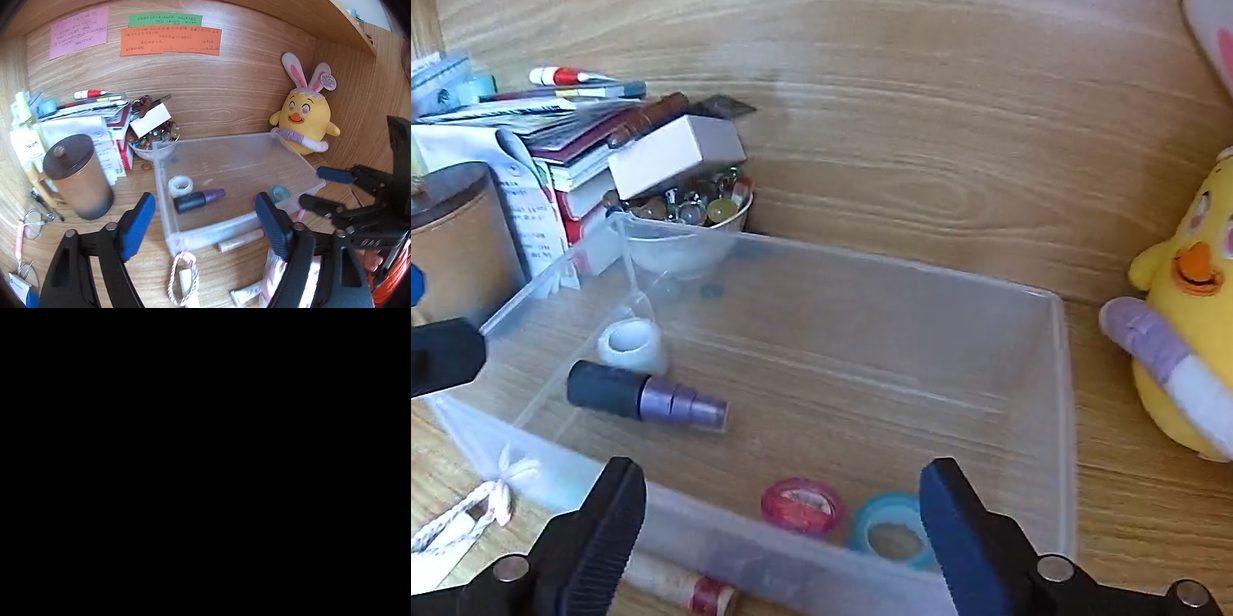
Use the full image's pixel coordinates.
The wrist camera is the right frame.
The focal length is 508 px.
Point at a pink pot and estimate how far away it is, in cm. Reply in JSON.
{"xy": [804, 510], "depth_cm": 20.8}
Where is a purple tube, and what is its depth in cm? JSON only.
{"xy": [646, 401], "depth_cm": 24.6}
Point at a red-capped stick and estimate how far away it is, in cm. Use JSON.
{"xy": [687, 588], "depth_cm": 18.5}
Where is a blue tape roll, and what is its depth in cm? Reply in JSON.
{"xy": [892, 532], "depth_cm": 20.2}
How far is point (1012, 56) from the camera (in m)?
0.26
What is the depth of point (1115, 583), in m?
0.18
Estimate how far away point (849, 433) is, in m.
0.26
